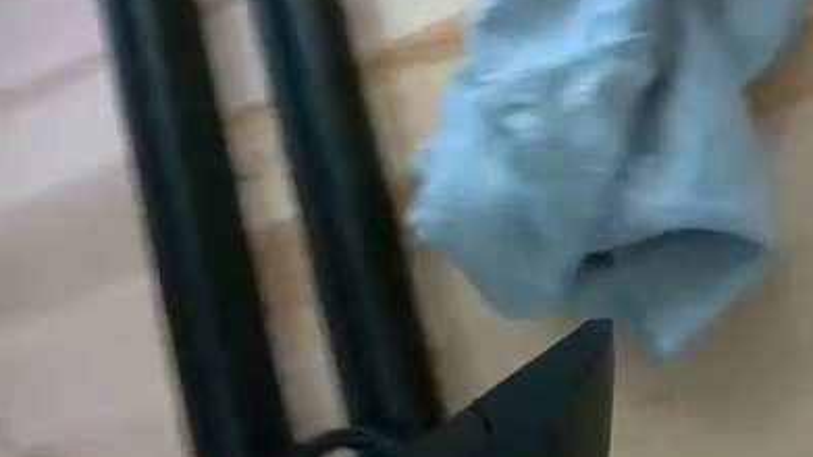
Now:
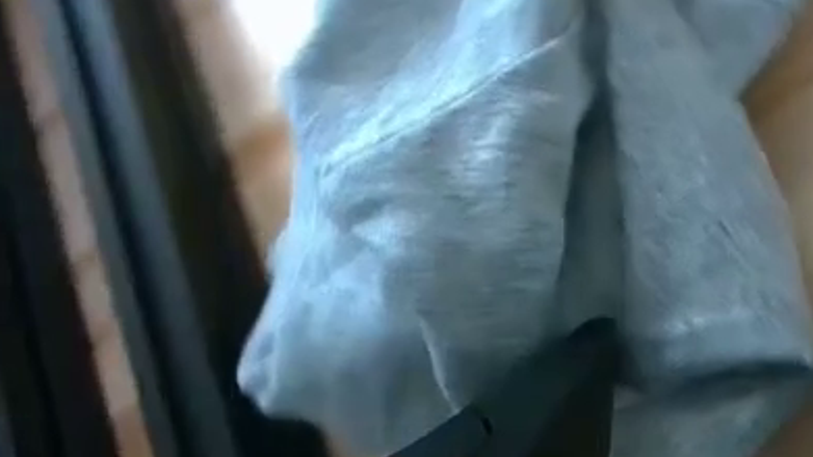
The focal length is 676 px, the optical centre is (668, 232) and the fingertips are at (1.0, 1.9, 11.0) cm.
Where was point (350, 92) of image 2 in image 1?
[504, 40]
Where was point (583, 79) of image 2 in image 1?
[651, 63]
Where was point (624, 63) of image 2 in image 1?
[678, 56]
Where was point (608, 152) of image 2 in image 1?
[659, 108]
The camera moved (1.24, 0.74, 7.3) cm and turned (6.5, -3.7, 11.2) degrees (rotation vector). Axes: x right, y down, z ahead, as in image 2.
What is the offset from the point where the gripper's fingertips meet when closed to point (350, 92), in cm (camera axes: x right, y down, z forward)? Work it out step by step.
In image 1: (504, 40)
Lens distortion: small
Without the rotation = (504, 40) rotated by (-6.5, 3.7, -11.2) degrees = (527, 152)
Shift in x = 527 − 350 = 177 px
Pixels from centre = 527 − 668 = -141 px
Depth = (focal length × move right − pixels from centre × move ahead) ÷ shift = (676 × 1.24 − (-141) × 7.3) ÷ 177 = (838.24 − (-1029.3)) ÷ 177 = 1867.54 ÷ 177 = 10.6 cm
Right of the camera = (x − centre x) × depth ÷ focal length = (350 − 668) × 10.6 ÷ 676 = -5.0 cm
Down from the camera = (y − centre y) × depth ÷ focal length = (92 − 232) × 10.6 ÷ 676 = -2.2 cm
Offset = (right, down, depth) − fingertips = (-5.0, -2.2, 10.6) − (1.0, 1.9, 11.0) = (-6.0, -4.1, -0.4) cm
Between the fingers? no
